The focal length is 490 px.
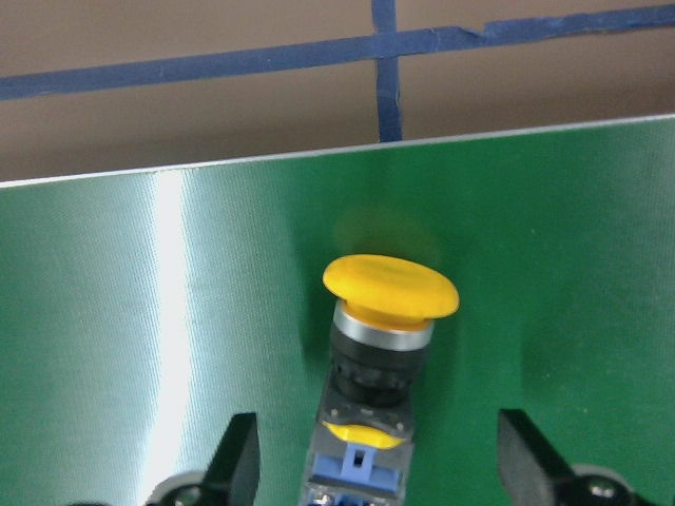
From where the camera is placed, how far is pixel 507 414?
14.4cm

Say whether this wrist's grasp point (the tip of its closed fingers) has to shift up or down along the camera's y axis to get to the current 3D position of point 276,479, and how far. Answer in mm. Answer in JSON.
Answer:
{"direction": "down", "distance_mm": 23}

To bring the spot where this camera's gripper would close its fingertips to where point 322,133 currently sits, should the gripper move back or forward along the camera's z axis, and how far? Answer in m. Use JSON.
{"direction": "forward", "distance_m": 0.057}

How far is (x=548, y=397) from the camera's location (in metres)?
0.162

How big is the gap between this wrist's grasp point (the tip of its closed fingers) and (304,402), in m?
0.027

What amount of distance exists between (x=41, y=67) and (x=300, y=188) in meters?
0.151

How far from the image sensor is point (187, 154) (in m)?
0.224

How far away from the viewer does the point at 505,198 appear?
151mm

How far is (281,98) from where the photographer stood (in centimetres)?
21.5

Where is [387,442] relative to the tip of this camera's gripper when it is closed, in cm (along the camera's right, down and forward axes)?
(0.3, 0.0, -1.1)

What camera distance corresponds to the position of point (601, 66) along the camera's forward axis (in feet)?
0.667

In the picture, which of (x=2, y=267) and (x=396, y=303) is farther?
(x=2, y=267)

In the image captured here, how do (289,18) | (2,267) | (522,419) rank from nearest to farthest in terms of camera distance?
1. (522,419)
2. (2,267)
3. (289,18)

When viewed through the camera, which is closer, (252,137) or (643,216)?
(643,216)

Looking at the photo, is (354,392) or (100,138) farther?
(100,138)

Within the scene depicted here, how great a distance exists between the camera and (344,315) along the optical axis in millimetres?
149

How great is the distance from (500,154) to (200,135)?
135 mm

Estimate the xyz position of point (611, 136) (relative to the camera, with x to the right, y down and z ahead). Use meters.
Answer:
(0.081, -0.035, 0.144)

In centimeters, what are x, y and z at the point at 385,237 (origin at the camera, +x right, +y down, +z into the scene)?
(1.5, -0.5, 15.6)

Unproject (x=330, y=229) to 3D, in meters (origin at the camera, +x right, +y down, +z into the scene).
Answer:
(-0.003, -0.008, 0.156)

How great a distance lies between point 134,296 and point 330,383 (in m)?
0.073

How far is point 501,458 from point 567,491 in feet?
0.133

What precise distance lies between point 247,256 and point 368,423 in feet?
0.214

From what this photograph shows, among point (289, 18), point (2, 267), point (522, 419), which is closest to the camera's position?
point (522, 419)

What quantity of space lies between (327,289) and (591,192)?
8.7 centimetres

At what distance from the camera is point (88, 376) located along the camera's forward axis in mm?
174

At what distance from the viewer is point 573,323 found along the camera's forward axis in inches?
6.18
